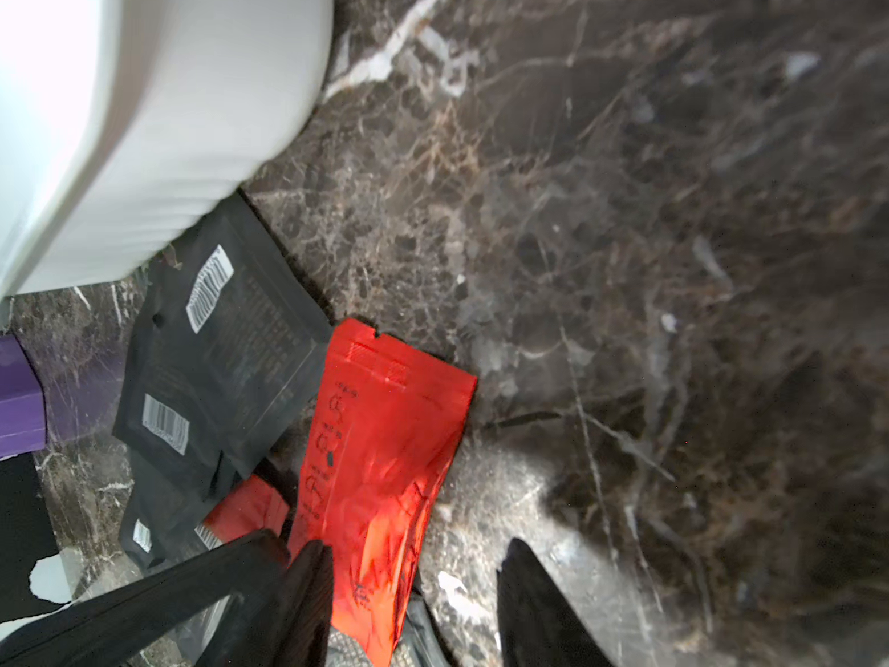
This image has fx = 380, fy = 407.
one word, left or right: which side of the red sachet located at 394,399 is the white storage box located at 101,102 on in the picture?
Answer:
Left.
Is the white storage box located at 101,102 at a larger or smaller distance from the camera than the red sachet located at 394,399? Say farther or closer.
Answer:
Closer.
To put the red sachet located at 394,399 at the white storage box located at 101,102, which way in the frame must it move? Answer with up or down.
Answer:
Up.
